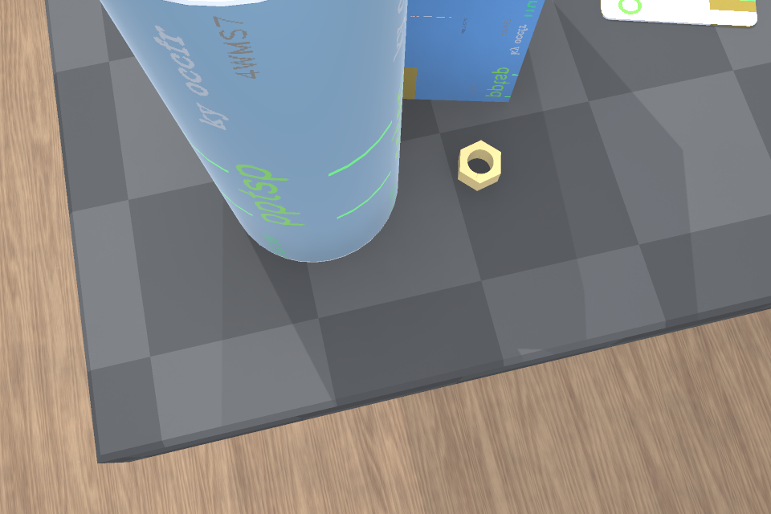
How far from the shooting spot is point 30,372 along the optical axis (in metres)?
1.13

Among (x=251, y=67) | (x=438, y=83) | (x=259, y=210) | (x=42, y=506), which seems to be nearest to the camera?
(x=251, y=67)

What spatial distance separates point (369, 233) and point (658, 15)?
0.13m

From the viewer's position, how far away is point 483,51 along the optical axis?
0.20m

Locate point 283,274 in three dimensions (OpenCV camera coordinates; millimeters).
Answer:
(-32, 5, 212)

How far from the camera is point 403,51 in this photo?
136 mm

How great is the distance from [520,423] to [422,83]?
38.08 inches

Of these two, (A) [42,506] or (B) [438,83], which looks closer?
(B) [438,83]

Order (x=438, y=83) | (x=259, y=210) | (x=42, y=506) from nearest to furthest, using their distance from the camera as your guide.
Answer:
(x=259, y=210), (x=438, y=83), (x=42, y=506)

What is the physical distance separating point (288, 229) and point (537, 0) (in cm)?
8.8

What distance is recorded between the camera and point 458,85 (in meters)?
0.22

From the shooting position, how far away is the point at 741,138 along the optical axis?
225mm

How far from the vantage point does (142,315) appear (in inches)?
8.20

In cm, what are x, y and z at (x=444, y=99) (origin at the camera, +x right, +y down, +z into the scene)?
(2.0, -5.3, 22.7)

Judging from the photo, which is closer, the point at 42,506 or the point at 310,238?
the point at 310,238

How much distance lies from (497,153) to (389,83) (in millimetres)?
90

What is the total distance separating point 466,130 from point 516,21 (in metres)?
0.05

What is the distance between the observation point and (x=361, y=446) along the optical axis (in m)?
1.09

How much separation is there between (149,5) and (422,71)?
13.0cm

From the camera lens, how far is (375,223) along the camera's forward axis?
20.0 cm

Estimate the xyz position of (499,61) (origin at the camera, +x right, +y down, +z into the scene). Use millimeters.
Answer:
(34, -59, 204)

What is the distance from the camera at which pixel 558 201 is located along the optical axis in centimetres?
21.9

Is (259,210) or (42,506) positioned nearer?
(259,210)
